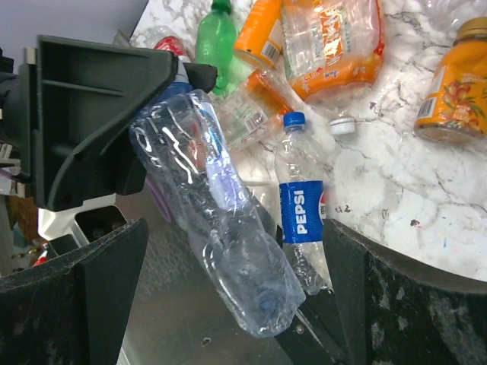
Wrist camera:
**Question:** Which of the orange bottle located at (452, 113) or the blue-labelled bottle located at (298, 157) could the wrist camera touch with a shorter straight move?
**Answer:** the orange bottle

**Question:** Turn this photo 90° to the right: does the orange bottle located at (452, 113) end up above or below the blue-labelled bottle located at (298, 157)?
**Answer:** below

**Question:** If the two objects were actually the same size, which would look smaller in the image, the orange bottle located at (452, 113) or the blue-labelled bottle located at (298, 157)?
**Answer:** the blue-labelled bottle

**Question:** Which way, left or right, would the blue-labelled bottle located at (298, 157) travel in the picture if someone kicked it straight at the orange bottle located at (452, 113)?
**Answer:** right

